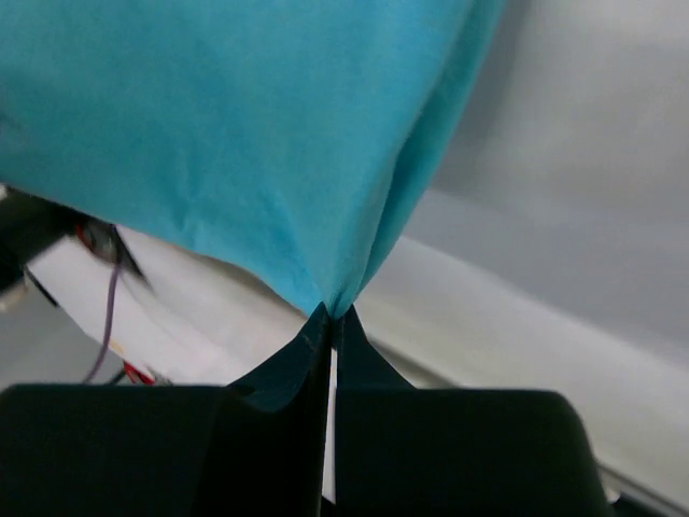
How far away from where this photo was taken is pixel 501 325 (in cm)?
20.6

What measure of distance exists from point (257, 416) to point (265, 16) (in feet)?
0.421

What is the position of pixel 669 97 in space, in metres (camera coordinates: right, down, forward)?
(0.083, -0.041, 0.110)

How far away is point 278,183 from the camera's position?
157 millimetres

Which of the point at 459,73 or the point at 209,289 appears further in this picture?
the point at 209,289

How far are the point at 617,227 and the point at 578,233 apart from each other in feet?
0.041

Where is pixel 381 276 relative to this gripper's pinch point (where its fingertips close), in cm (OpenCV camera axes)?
(2.1, -0.8, 8.0)

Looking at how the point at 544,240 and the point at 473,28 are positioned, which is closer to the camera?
the point at 473,28

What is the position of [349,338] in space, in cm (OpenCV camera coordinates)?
(-0.1, 2.1, 10.6)

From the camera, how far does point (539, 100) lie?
127 millimetres

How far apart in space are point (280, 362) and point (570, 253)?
120 mm

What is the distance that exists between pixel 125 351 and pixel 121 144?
785 millimetres

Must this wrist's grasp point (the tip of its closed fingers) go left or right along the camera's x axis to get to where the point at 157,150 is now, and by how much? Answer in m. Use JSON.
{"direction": "left", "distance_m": 0.073}

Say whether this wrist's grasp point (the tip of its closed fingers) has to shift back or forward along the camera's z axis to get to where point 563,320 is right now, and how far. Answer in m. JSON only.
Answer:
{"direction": "forward", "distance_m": 0.034}

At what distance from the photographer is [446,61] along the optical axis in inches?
4.47

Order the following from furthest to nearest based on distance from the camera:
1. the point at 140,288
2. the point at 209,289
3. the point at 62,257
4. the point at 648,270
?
the point at 62,257 > the point at 140,288 > the point at 209,289 > the point at 648,270

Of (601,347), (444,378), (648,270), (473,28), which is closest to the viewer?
(473,28)

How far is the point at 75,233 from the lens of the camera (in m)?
0.430

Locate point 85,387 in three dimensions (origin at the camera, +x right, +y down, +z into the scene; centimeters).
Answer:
(-2.2, 1.1, 3.4)

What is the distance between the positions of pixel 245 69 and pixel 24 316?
1941 millimetres

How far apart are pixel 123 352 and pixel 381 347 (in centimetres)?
76.1

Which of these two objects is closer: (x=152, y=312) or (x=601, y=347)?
(x=601, y=347)

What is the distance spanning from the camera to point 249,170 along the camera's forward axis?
16.1 centimetres

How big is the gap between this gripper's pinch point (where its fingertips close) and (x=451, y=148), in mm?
72

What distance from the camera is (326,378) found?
0.082m

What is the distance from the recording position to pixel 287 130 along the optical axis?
5.75 inches

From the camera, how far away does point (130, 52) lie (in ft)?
0.507
